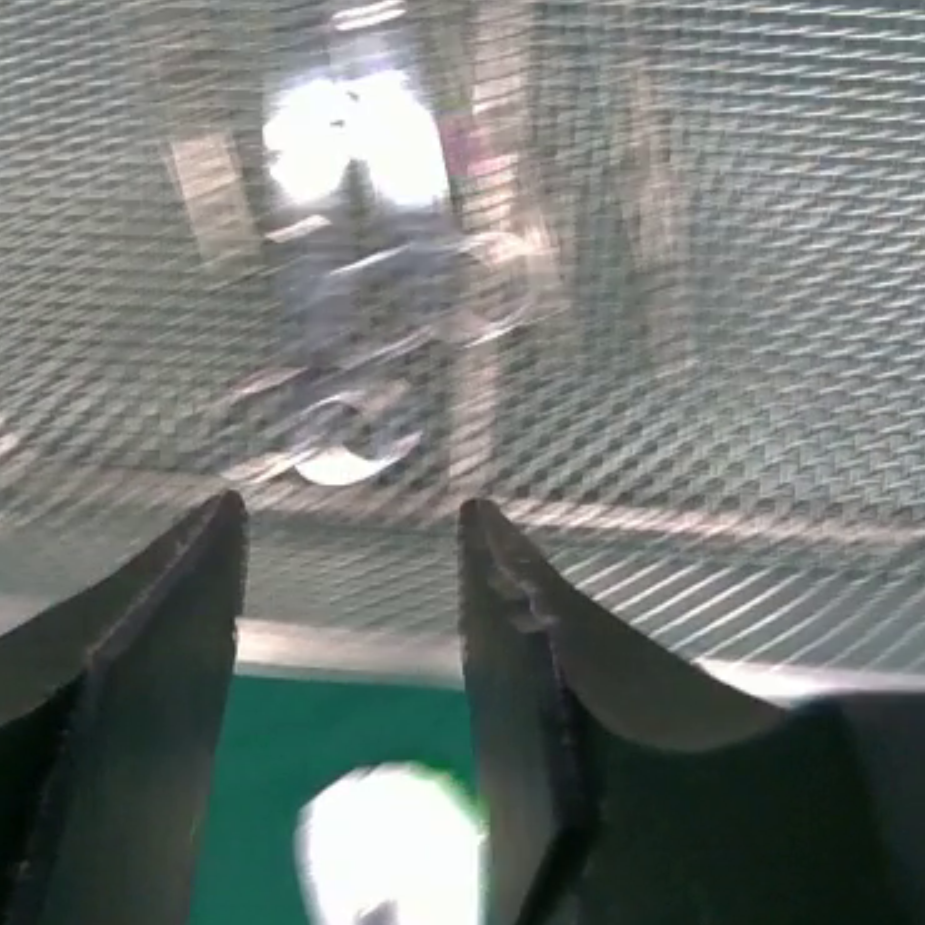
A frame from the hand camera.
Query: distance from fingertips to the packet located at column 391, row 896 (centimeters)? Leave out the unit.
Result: 21.9
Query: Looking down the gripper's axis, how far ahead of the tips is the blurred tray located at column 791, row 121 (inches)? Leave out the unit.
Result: 5.6
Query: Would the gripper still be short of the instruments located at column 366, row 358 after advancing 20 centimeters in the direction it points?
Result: no
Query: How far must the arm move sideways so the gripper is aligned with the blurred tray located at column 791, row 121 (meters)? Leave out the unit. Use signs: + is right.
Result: +0.111
